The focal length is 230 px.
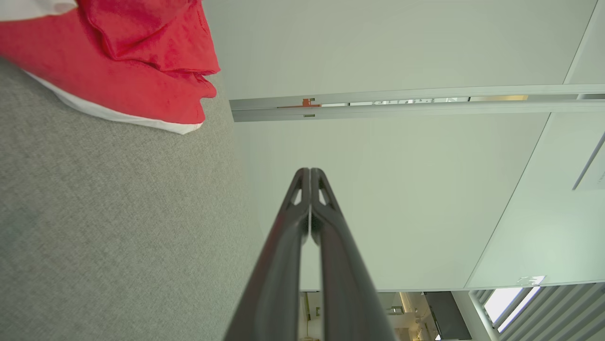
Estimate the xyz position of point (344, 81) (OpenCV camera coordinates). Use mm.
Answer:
(121, -232, 657)

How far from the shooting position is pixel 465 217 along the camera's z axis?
92.0 centimetres

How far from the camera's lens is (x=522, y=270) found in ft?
3.622

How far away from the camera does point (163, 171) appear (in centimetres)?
21.1

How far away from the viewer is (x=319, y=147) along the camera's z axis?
776 millimetres

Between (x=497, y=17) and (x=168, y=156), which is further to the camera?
(x=497, y=17)

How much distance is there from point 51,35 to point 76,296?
0.489 ft

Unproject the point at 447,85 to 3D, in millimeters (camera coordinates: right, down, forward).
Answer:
(417, -222, 650)

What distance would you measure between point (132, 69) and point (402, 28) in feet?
2.058

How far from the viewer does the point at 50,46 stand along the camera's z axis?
0.105 metres

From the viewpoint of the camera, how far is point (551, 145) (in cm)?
74.4

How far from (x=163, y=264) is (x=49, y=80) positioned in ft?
0.546

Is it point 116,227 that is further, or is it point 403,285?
point 403,285

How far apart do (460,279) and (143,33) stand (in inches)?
59.93

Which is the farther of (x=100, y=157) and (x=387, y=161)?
(x=387, y=161)

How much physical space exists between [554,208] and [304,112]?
108.5 centimetres

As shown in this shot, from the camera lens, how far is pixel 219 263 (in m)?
0.313

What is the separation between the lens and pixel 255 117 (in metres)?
0.732

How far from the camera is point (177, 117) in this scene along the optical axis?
0.203m

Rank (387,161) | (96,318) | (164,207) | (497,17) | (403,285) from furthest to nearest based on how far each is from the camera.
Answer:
1. (403,285)
2. (387,161)
3. (497,17)
4. (164,207)
5. (96,318)

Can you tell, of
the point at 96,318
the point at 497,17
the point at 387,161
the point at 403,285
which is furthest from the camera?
the point at 403,285

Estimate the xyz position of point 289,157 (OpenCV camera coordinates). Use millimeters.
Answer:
(-43, -20, 800)

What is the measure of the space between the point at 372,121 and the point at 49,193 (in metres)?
0.716
